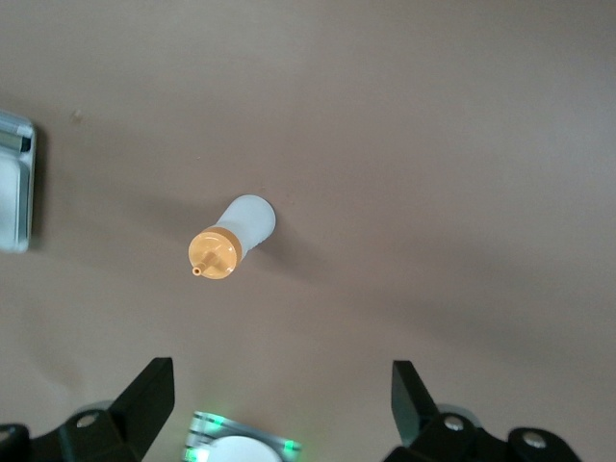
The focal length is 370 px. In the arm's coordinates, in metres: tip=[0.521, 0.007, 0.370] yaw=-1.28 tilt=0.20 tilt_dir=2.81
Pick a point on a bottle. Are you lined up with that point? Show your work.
Bottle: pixel (246, 223)
Where the gripper would land: (330, 203)
Offset right in the picture ≈ -0.092 m
Offset up in the picture ≈ -0.006 m
Picture right, in the arm's axes = (cos(yaw), sin(yaw)) = (cos(-1.28), sin(-1.28)) = (0.287, -0.958)
Picture up, in the arm's axes = (-sin(yaw), cos(yaw)) = (0.958, 0.287)
Move = offset right * picture right + offset up * picture up = -0.092 * (0.287, -0.958) + (-0.006) * (0.958, 0.287) = (-0.032, 0.086) m
Target = tip + move = (0.521, 0.007) + (-0.032, 0.086) = (0.489, 0.093) m
Distance to move = sqrt((-0.032)^2 + 0.086^2) = 0.092 m
Lined up (within 0.02 m)? 0.092 >= 0.02, so no
